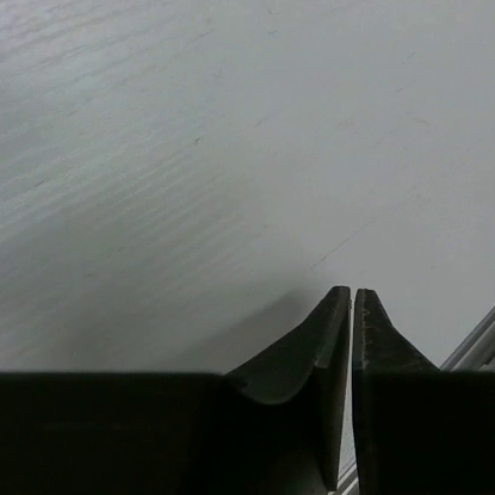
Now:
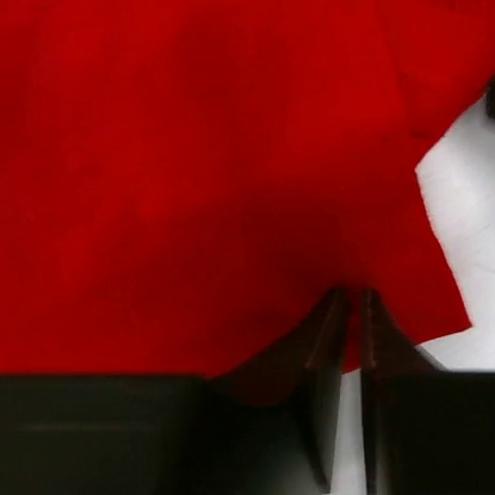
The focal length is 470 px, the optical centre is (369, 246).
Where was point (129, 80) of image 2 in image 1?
out of view
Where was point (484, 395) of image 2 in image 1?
on the gripper
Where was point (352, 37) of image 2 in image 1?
out of view
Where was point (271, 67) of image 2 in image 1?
out of view
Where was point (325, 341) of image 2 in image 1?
on the gripper
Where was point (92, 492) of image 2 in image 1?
on the gripper
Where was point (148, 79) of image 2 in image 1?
out of view
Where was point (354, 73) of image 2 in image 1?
out of view
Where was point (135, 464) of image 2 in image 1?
on the gripper
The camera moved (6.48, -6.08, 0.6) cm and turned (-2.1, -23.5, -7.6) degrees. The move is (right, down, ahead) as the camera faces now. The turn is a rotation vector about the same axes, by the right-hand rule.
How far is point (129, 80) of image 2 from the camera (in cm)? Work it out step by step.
In image 1: out of view, so can't triangulate
Depth ≈ 12.5 cm
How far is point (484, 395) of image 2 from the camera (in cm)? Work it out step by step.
In image 1: it moves with the camera, so can't triangulate
Depth ≈ 3.4 cm
